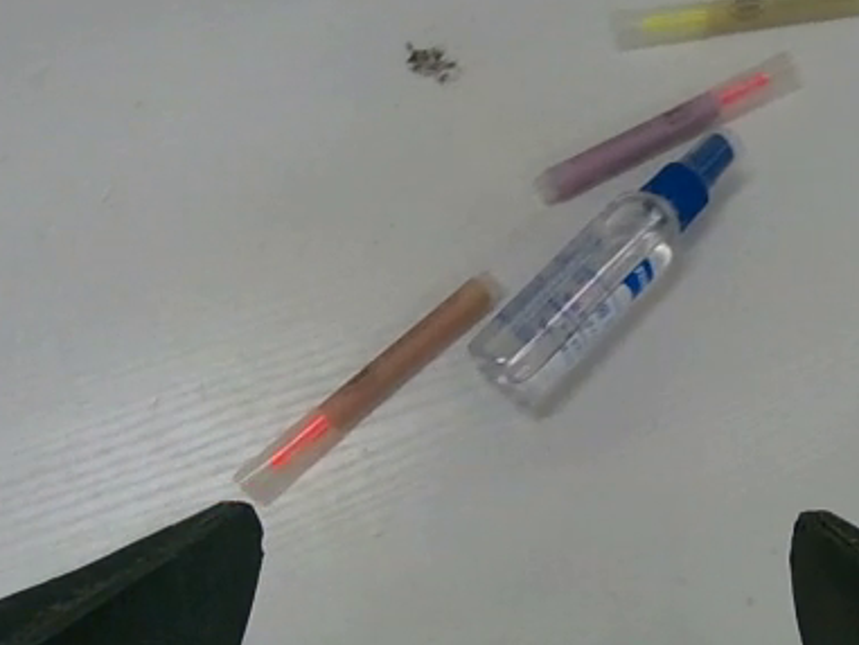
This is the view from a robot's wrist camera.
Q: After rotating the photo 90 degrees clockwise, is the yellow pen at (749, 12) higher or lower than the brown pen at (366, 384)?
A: lower
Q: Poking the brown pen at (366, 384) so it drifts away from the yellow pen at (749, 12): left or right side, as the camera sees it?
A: right
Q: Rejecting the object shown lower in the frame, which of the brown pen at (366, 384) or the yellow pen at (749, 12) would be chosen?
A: the yellow pen
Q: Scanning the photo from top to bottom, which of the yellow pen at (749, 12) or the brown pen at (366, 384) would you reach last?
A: the brown pen
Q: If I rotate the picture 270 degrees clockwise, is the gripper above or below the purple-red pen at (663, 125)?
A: below
